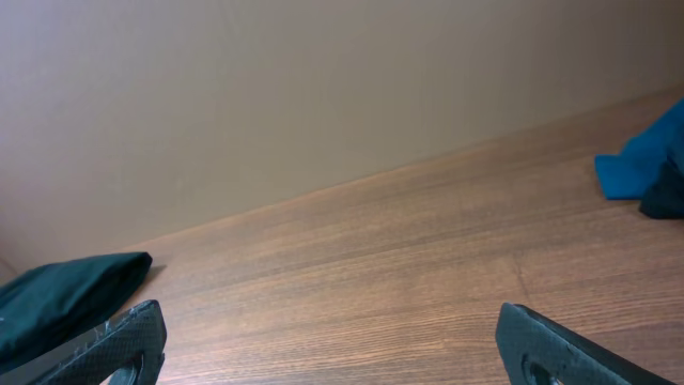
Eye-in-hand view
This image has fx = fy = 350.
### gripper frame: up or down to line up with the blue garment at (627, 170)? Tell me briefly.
Go down.

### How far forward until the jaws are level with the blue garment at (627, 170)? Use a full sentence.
The remaining forward travel before the fingers are even with the blue garment at (627, 170) is 280 millimetres.

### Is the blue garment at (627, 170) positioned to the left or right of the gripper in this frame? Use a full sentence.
The blue garment at (627, 170) is positioned to the gripper's right.

